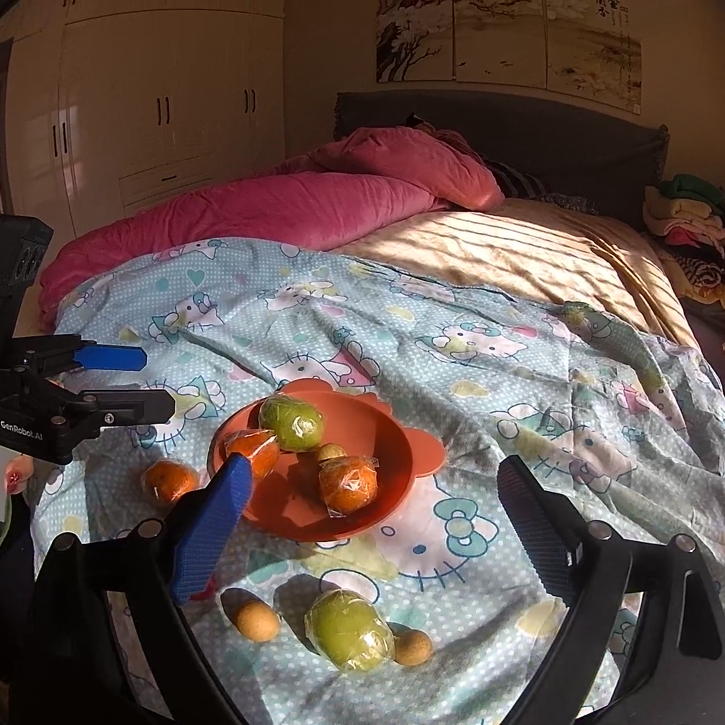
Query: Does the green fruit at (299, 426) measure over 30mm across?
Result: yes
Query: Relative to the orange plate at (286, 507), where is the green fruit at (299, 426) along the camera's left/right, up/down and forward/back axes? Roughly is fine.
Result: right by 5mm, then up by 53mm, then forward by 29mm
